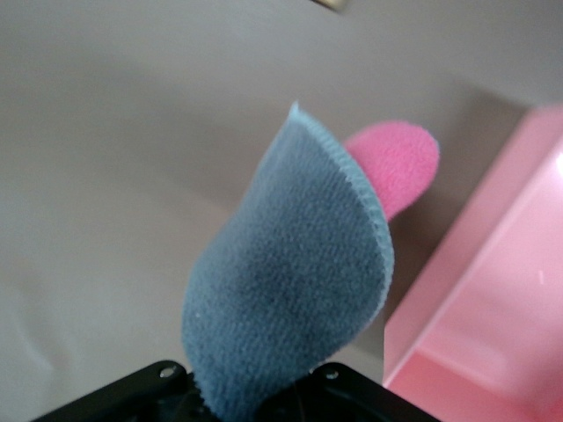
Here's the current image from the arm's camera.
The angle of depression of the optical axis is 70°.
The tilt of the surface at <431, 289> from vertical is 5°.
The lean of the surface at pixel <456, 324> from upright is 90°.
